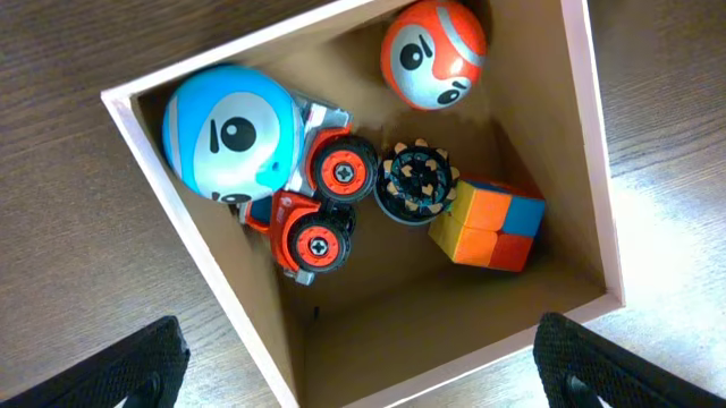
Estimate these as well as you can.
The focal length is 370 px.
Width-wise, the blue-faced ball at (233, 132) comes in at 5.3 cm.
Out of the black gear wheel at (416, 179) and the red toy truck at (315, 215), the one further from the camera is the black gear wheel.
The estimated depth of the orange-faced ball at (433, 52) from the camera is 18.7 cm.
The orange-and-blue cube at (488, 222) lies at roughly 22.8 cm from the camera.
